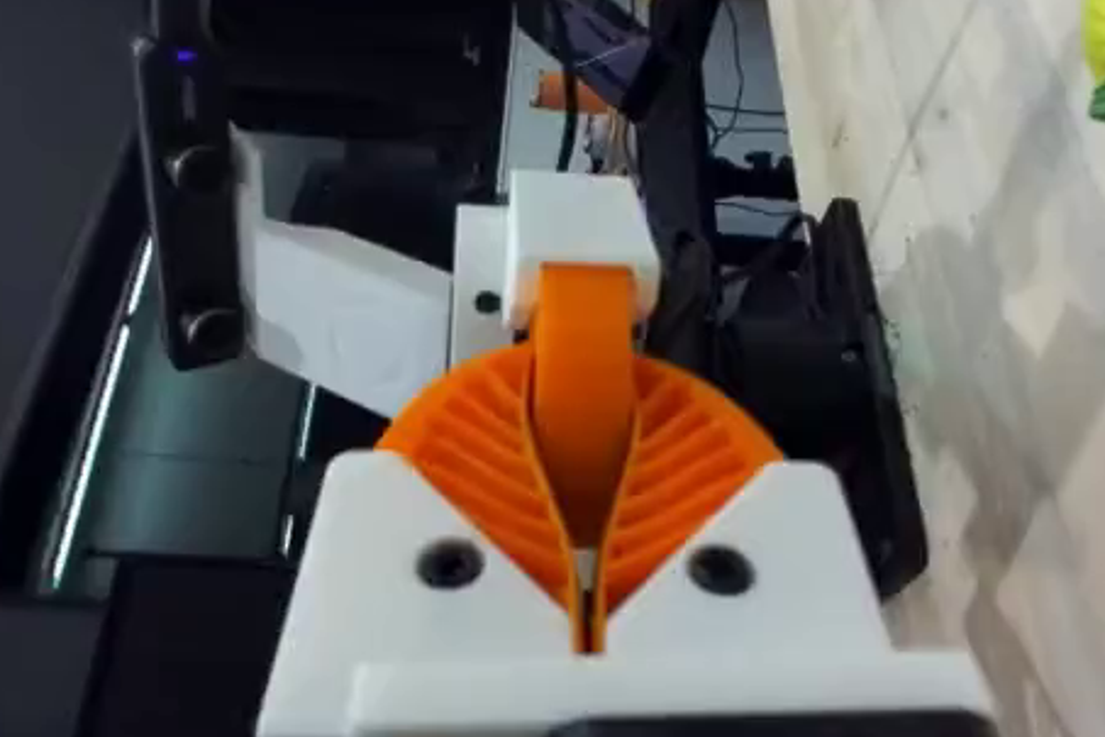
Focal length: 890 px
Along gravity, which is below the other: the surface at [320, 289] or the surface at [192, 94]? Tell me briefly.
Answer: The surface at [320, 289] is lower.
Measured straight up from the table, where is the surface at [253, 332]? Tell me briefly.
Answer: Its height is 27.0 centimeters.
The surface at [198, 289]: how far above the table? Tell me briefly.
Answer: Its height is 28.9 centimeters.
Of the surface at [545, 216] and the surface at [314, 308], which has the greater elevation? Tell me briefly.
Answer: It's the surface at [314, 308].
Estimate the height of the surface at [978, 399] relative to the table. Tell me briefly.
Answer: It's 0.0 centimeters up.
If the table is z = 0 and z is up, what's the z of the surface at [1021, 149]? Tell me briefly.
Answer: Its height is 0.0 centimeters.
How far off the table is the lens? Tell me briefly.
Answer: The camera is at 17.6 centimeters.
